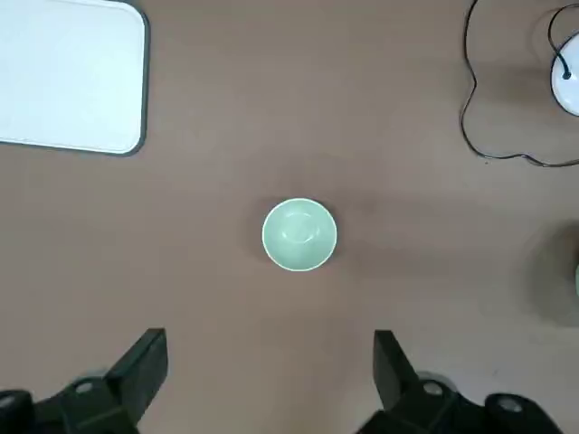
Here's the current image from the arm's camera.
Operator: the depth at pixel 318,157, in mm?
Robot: ~597 mm
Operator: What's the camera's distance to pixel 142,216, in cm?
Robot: ~61.5 cm
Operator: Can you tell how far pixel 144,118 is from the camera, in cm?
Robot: ~58.7 cm
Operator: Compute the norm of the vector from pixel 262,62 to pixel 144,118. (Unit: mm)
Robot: ~219 mm
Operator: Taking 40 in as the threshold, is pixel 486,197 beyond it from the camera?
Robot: No
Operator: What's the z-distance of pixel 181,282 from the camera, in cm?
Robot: ~63.3 cm
